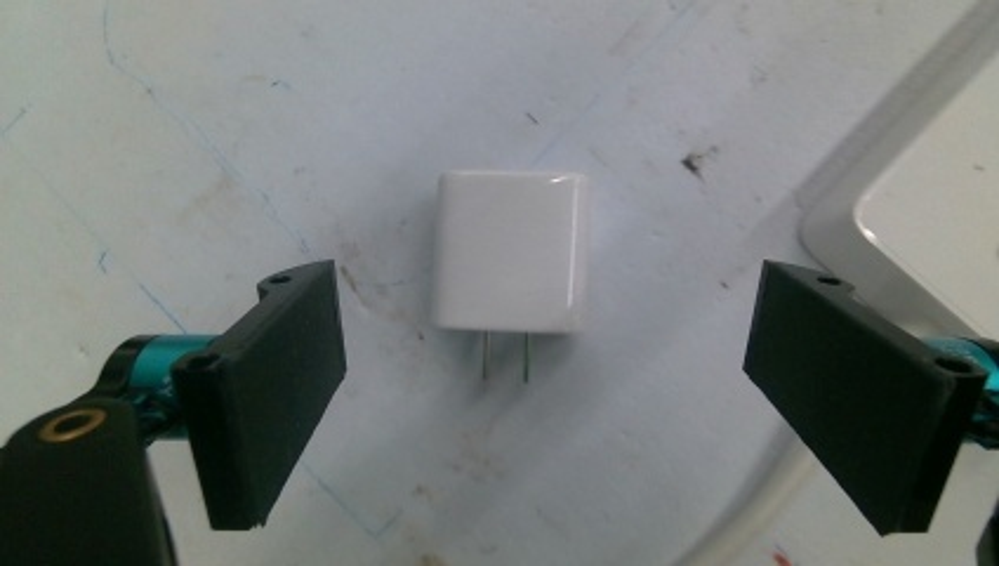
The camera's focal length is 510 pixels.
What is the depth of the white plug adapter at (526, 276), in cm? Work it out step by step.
True size ≈ 4.5 cm
Endpoints: (434, 273), (585, 278)
Size in pixels = sqrt((585 - 434)^2 + (278 - 273)^2) = 151 px
Depth = focal length * true size / size in pixels = 510 * 4.5 / 151 = 15.2 cm
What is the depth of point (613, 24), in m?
0.18
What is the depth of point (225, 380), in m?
0.07
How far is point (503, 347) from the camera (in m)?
0.17
